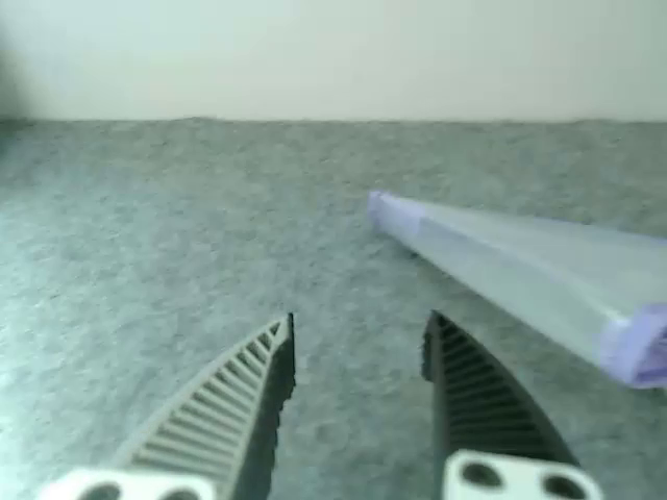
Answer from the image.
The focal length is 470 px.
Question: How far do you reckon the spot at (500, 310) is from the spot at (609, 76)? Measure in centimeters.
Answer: Roughly 32.0 cm in a straight line.

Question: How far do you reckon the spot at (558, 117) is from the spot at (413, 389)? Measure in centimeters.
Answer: Roughly 38.0 cm in a straight line.

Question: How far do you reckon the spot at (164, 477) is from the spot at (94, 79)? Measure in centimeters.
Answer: Roughly 48.8 cm in a straight line.

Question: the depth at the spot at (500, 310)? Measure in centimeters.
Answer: Depth: 32.1 cm.

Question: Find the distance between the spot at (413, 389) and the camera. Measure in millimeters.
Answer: Roughly 276 mm from the viewpoint.

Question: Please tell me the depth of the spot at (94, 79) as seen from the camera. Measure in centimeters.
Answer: 46.4 cm from the camera.

